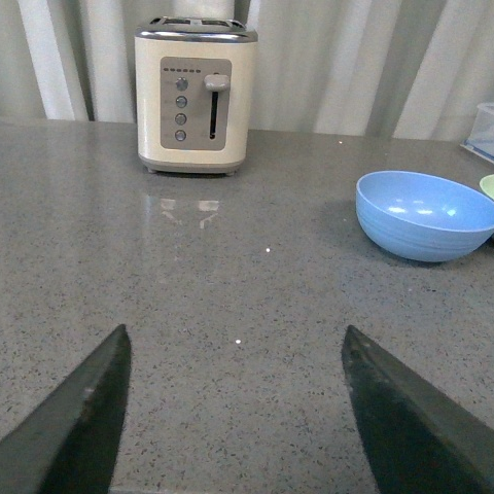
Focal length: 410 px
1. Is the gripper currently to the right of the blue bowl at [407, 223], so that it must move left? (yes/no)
No
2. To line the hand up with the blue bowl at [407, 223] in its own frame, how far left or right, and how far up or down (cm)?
Right by 18.1 centimetres, down by 8.9 centimetres
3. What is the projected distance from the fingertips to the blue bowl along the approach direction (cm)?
24.8 centimetres
